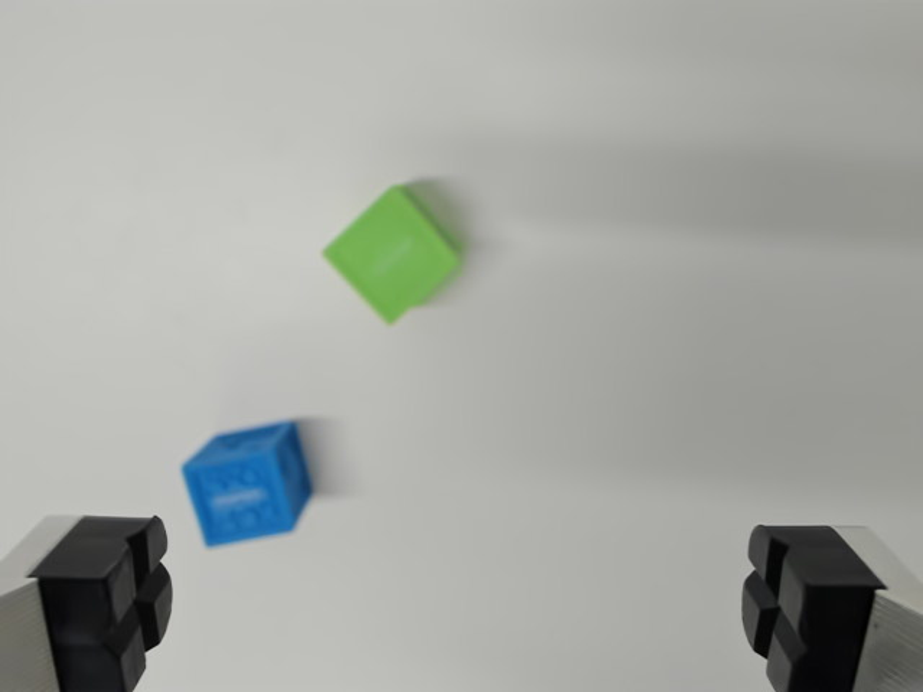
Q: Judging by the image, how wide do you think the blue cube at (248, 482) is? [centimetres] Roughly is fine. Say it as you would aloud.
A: seven centimetres
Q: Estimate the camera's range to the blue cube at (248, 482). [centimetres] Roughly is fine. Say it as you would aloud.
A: forty-two centimetres
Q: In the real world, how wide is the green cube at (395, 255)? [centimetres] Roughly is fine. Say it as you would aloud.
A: six centimetres
